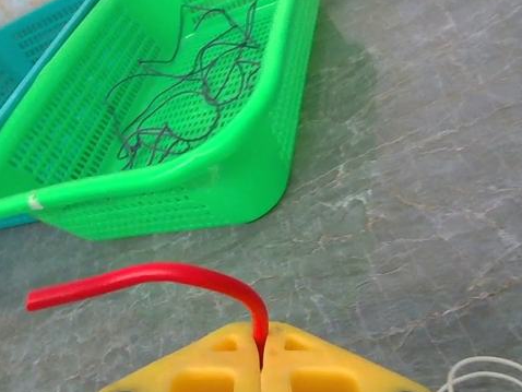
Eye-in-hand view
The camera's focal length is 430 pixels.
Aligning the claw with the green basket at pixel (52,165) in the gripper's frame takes 19 centimetres left and 8 centimetres down.
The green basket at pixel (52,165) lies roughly 34 centimetres from the fingertips.
